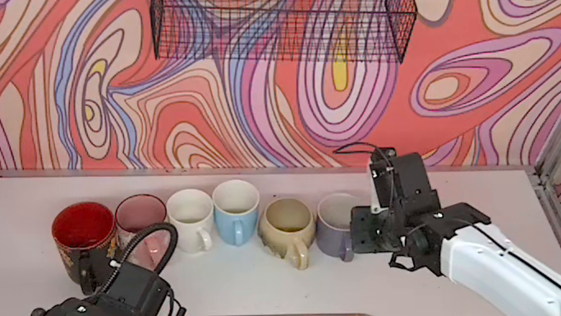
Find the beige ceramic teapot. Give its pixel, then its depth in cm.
(287, 220), 111.0 cm
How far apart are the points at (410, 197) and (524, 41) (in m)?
0.532
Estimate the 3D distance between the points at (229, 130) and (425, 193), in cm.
55.7
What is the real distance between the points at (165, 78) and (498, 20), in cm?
58.9
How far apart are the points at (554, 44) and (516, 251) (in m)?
0.638
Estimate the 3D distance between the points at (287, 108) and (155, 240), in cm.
38.7
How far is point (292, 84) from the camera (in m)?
1.119
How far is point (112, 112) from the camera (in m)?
1.164
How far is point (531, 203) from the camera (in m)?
1.201
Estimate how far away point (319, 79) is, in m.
1.115
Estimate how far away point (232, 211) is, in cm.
103.4
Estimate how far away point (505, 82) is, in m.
1.124
